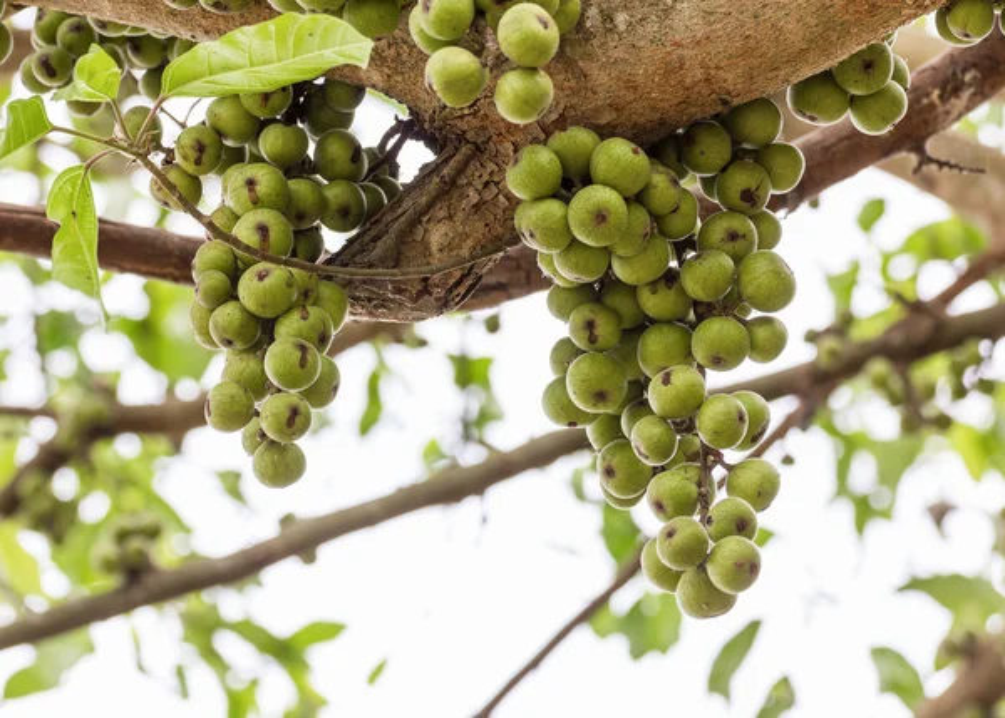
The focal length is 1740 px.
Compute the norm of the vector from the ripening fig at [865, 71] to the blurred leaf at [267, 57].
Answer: 31.0cm
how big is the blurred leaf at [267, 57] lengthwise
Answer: 9.9cm
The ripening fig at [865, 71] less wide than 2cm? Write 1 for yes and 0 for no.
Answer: 0
